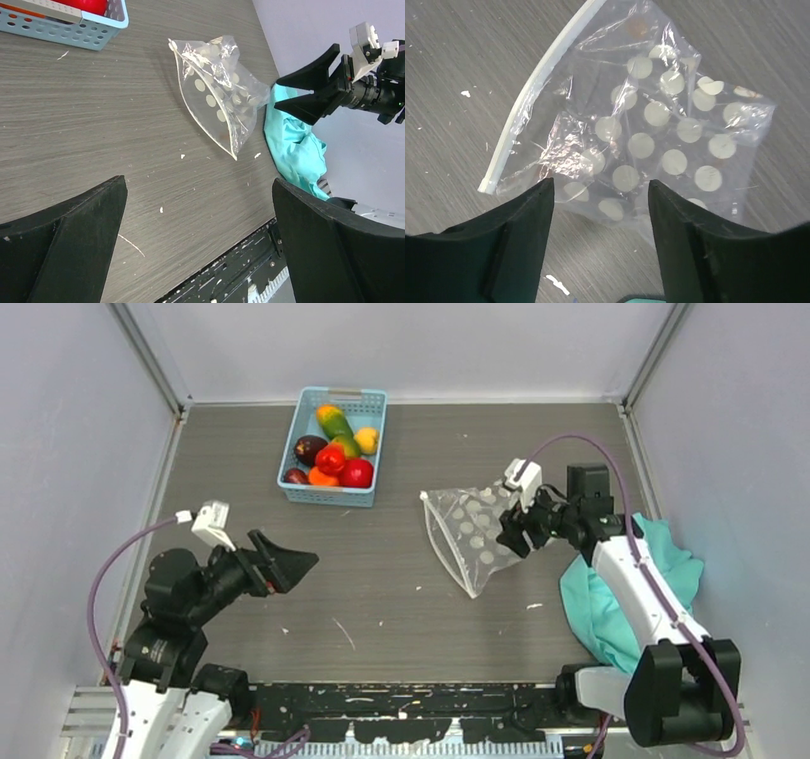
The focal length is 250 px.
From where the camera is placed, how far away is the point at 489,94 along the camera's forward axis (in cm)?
27.8

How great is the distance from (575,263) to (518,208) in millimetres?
200

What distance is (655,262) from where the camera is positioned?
27.6 centimetres

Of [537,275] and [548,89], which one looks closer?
[537,275]

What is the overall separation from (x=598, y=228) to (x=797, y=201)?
0.766 feet

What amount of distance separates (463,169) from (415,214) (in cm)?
7.0

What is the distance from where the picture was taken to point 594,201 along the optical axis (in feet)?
0.91

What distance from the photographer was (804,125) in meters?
0.29

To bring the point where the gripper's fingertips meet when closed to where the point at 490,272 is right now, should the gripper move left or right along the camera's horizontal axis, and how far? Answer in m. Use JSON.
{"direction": "left", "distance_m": 0.030}

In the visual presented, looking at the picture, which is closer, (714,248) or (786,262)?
(786,262)

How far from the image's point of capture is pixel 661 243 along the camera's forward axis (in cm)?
12.3

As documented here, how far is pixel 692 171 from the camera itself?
0.28 meters

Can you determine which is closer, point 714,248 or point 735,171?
point 714,248

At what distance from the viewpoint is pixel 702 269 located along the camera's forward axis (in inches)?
2.85

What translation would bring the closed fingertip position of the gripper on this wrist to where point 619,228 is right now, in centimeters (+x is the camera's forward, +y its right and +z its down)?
(12.6, 1.9, 6.4)

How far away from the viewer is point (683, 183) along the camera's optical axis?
28.2 cm

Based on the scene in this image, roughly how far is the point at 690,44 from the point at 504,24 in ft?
0.71

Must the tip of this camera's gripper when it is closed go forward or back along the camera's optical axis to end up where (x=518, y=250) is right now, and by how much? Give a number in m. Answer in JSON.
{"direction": "back", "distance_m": 0.057}

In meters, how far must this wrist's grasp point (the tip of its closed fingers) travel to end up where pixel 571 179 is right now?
0.13

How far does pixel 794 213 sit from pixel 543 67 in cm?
31.8

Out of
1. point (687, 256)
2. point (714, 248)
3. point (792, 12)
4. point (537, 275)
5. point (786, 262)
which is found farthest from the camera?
point (792, 12)

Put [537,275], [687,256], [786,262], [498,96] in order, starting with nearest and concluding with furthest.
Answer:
1. [786,262]
2. [687,256]
3. [537,275]
4. [498,96]

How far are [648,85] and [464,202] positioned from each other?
0.802ft

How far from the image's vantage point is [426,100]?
27.4cm

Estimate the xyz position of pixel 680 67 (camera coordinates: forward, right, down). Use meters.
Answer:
(0.291, 0.090, -0.103)

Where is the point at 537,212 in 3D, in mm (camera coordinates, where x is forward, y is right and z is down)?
(116, -31, 27)

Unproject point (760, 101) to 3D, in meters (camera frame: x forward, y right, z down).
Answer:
(0.292, 0.186, -0.062)
